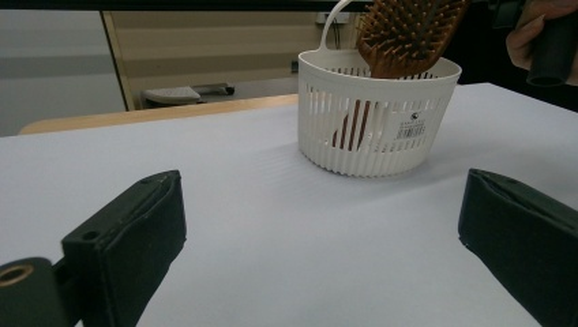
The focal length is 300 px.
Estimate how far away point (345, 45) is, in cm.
159.5
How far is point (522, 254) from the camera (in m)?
0.068
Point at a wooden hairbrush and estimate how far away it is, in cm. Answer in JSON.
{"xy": [408, 27], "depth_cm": 26.7}
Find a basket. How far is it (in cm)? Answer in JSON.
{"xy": [383, 146], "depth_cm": 26.9}
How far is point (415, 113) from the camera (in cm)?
25.6
